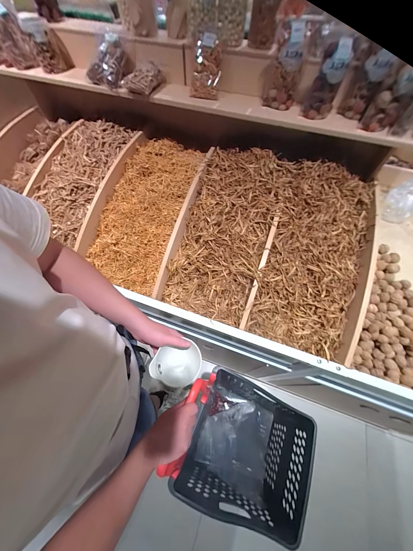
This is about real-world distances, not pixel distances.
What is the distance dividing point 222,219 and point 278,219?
18.0 cm

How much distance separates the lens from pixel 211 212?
652 mm

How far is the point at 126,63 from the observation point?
621 mm

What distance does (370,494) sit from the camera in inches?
44.05

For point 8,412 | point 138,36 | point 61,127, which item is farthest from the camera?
point 61,127

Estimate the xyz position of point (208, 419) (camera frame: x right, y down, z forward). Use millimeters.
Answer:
(10, 764, 1053)

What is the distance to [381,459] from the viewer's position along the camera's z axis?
1199 millimetres

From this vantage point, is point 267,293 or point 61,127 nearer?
point 267,293

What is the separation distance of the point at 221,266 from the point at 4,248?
49.5 centimetres

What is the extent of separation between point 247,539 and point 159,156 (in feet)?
6.03

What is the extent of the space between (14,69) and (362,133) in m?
1.19

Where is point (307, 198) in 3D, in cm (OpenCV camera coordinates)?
(32.9, -25.1, 64.7)

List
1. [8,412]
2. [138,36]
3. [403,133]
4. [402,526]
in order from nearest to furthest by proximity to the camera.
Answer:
[8,412] < [403,133] < [138,36] < [402,526]

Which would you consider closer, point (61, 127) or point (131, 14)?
point (131, 14)

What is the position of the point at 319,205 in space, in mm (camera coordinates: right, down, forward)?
(356, -221, 624)

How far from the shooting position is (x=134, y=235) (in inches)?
27.91

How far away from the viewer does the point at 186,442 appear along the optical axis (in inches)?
18.07

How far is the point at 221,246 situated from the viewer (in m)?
0.63

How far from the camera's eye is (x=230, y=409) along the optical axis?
3.491 ft

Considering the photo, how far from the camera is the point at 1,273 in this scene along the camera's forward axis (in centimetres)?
20.8

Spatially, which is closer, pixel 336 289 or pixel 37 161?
pixel 336 289

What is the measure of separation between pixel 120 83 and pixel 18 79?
476 millimetres

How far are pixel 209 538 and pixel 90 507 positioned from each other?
3.954 ft
